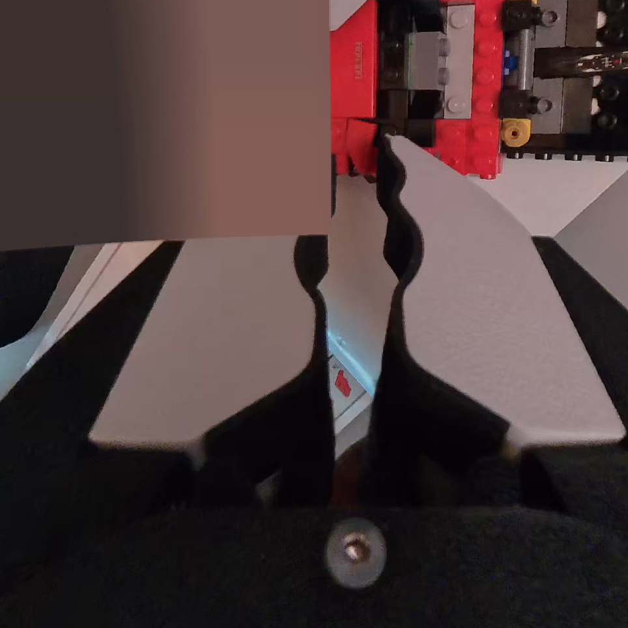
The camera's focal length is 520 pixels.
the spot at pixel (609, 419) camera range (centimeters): 7
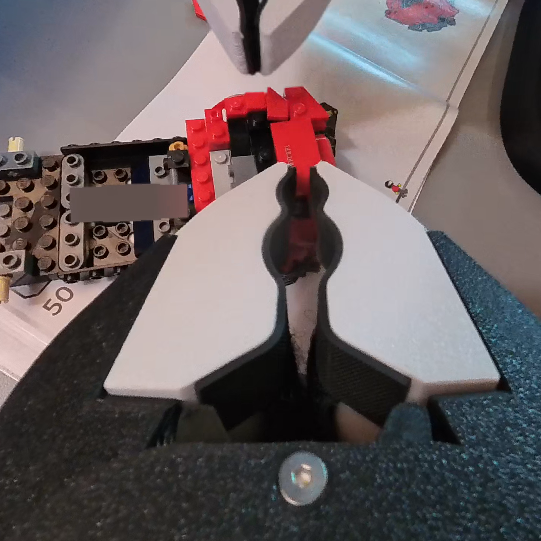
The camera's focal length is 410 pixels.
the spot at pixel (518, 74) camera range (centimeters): 19
